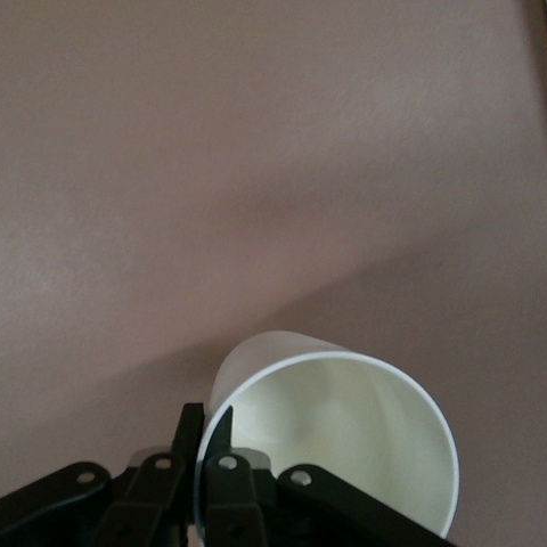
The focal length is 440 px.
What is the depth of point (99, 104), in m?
0.239
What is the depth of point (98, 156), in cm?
24.2
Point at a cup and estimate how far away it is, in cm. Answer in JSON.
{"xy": [312, 401], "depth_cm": 20.1}
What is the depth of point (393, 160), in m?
0.251
